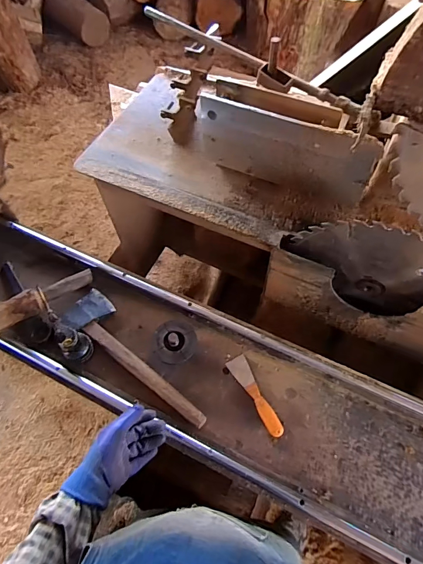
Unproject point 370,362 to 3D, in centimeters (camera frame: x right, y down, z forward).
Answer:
(50.0, 25.3, 113.3)

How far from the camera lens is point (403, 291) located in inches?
33.02

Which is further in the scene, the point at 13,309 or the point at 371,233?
the point at 13,309

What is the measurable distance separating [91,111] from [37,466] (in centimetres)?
208.3

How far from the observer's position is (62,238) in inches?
72.09

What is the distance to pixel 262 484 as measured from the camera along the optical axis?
72.3 centimetres

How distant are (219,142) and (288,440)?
0.719 meters

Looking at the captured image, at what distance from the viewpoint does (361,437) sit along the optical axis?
30.69 inches

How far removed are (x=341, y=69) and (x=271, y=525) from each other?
1.475m

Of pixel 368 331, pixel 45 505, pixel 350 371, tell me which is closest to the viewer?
pixel 45 505

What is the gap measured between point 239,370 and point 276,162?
1.650ft

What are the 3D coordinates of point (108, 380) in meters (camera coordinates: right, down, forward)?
(-0.244, 0.233, 0.856)

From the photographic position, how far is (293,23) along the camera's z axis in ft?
7.040

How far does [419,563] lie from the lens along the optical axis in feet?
2.091

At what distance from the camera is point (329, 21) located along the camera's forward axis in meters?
2.183

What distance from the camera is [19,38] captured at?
86.88 inches

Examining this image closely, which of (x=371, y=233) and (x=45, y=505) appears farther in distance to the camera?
(x=371, y=233)

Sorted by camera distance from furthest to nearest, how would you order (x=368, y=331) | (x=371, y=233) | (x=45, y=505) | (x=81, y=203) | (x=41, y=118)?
(x=41, y=118)
(x=81, y=203)
(x=368, y=331)
(x=371, y=233)
(x=45, y=505)

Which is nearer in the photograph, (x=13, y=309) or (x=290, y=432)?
(x=290, y=432)

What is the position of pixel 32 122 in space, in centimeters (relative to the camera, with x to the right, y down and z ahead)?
(-117.2, -104.2, 236.3)

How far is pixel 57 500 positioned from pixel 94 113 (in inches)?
94.22

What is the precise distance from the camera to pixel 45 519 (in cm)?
47.9

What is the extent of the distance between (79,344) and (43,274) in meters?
0.315
